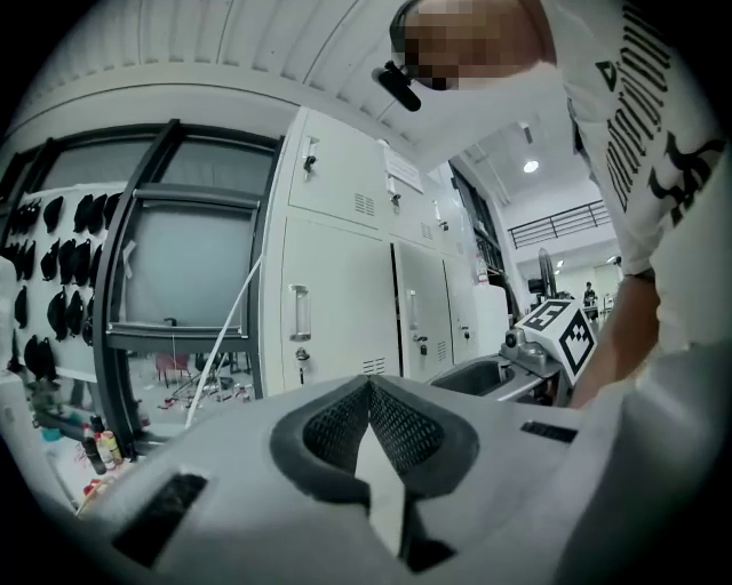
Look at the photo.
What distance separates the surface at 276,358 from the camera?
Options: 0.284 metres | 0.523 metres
0.284 metres

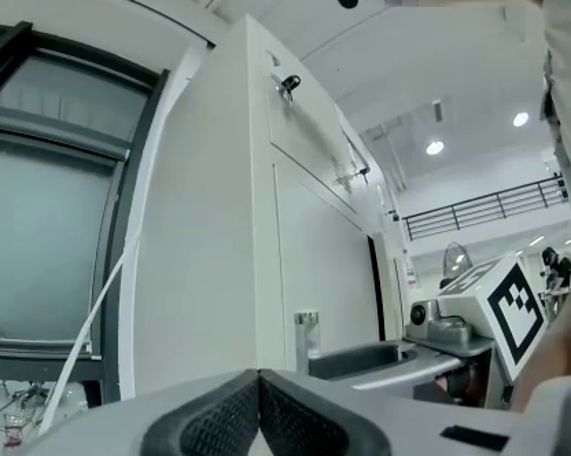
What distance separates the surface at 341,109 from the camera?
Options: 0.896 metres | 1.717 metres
1.717 metres

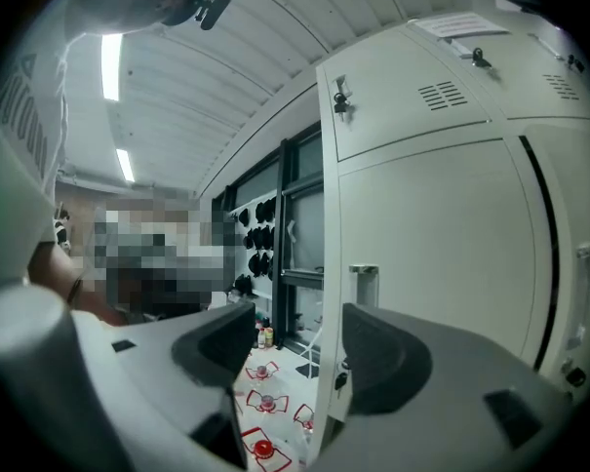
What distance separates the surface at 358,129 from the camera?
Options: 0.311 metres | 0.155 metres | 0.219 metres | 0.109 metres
0.219 metres

